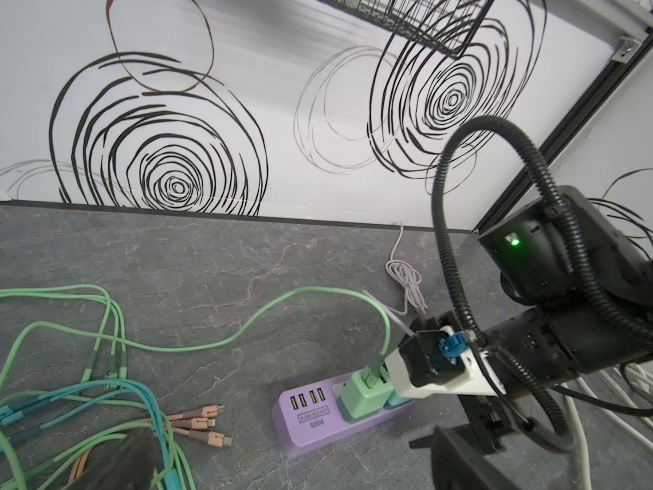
Operator: From the wrist camera's view, toward which side should the light green charger @ 361,391 be moved to get in line with the gripper?
Robot: left
Operator: Are the fingertips left or right of the purple power strip @ 307,424 from this viewpoint?
Robot: left
Operator: Assess: does a 200 millimetres forward motion of the gripper take the fingertips past the purple power strip @ 307,424?
Robot: yes
